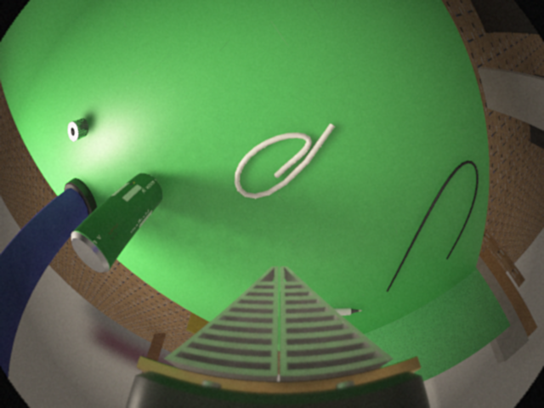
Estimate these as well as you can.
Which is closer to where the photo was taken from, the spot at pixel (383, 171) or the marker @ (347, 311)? spot at pixel (383, 171)
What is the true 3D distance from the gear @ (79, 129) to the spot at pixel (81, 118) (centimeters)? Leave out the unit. 2.4
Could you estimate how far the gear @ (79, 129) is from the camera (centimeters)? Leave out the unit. 16.6
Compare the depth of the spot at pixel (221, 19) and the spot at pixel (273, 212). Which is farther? spot at pixel (273, 212)
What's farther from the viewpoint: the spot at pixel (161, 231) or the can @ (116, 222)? spot at pixel (161, 231)
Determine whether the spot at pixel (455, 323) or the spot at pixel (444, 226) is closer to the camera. spot at pixel (444, 226)
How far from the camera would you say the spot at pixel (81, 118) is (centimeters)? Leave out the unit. 17.1
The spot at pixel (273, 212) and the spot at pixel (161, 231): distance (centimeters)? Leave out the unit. 18.2
